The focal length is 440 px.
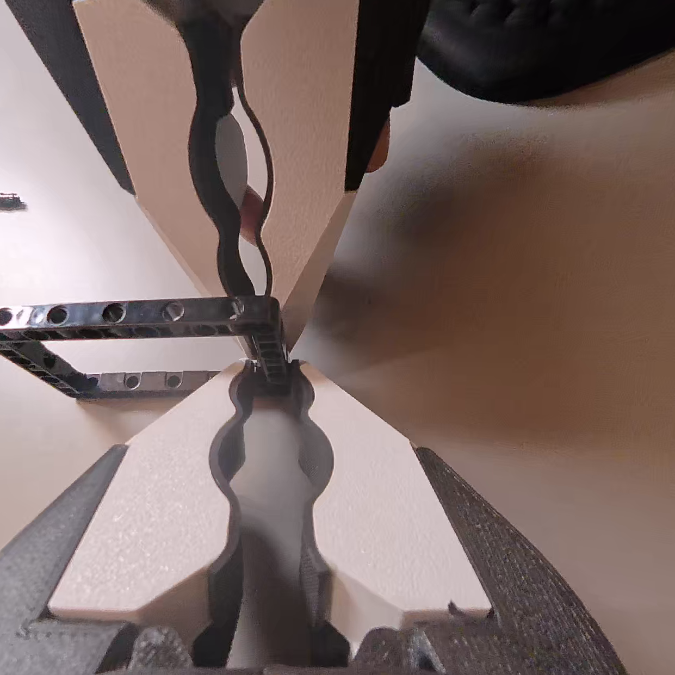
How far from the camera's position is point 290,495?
0.143 m

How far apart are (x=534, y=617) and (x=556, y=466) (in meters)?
0.100

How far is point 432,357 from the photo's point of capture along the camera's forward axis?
17.0 cm

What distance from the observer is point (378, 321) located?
0.177m

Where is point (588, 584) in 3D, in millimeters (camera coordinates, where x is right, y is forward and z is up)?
(75, 135, -77)

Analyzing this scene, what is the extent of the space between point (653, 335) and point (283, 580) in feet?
0.511

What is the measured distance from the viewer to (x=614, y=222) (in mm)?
200

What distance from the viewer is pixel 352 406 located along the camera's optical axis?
109 mm

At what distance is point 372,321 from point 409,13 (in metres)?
0.097

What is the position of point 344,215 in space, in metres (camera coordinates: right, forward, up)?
(0.000, 0.120, 0.029)

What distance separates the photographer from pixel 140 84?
107 millimetres

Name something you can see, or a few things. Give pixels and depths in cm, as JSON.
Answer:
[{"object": "beige table", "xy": [543, 392], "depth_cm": 16.5}, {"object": "black pin", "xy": [3, 201], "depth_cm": 20.2}]

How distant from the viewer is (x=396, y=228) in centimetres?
19.8

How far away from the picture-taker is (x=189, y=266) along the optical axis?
0.424 ft
